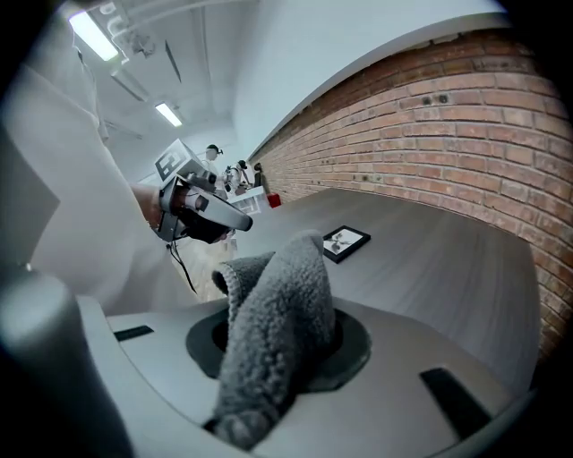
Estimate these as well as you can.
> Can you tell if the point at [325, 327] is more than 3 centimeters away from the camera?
Yes
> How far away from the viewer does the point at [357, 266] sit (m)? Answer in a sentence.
The range from the camera to the point at [357, 266] is 0.31 meters.
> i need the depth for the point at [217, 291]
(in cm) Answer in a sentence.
The estimated depth of the point at [217, 291] from the camera is 136 centimeters.
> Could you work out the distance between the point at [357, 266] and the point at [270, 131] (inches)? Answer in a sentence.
The point at [270, 131] lies at a distance from the point at [357, 266] of about 66 inches.
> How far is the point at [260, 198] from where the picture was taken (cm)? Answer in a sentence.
The range from the camera to the point at [260, 198] is 181 centimeters.
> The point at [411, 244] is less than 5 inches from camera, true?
No
